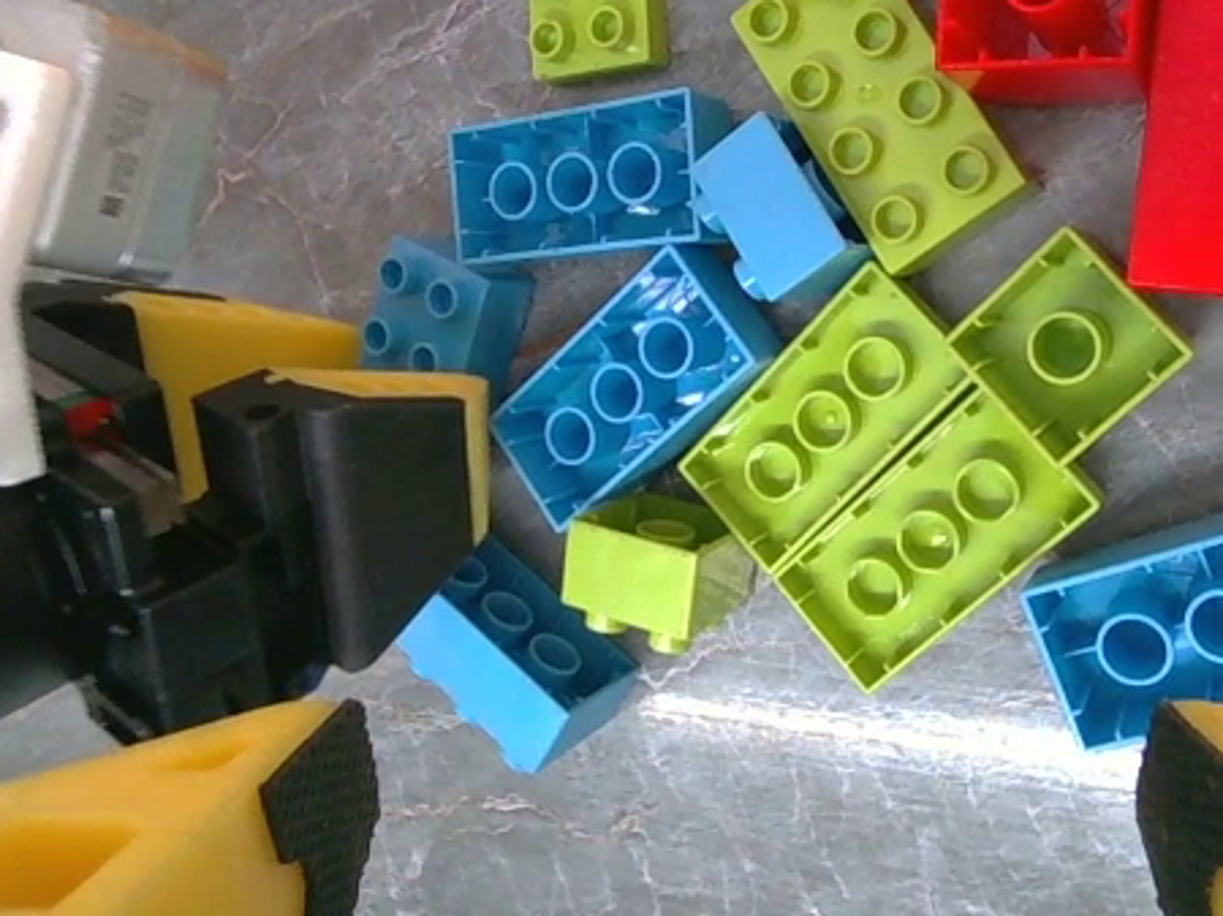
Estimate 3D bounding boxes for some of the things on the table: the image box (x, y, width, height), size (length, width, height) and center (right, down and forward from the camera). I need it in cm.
- green toy brick: [563, 495, 193, 157]; [3.5, 2.5, 2.7]; [1.3, 2.4, 24.3] cm

